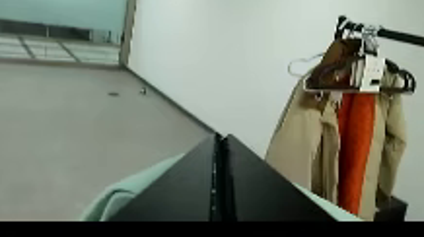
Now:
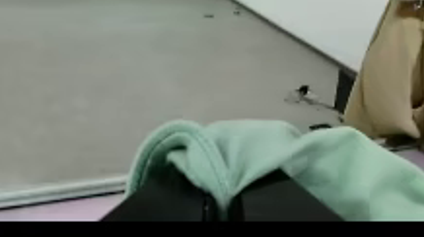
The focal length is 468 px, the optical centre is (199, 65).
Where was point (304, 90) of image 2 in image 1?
hidden
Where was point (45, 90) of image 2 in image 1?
out of view
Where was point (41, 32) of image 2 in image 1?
out of view
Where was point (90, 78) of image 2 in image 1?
out of view
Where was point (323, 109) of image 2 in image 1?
hidden
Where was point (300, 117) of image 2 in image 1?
hidden
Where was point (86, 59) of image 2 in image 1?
out of view
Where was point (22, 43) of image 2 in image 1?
out of view
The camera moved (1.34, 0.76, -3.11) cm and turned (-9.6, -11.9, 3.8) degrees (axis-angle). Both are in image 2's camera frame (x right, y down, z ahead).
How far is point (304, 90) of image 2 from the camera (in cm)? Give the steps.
Match in image 1: hidden, so can't triangulate
Estimated depth: about 178.9 cm
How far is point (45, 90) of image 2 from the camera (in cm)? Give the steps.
Match in image 1: out of view, so can't triangulate
Estimated depth: about 176.0 cm
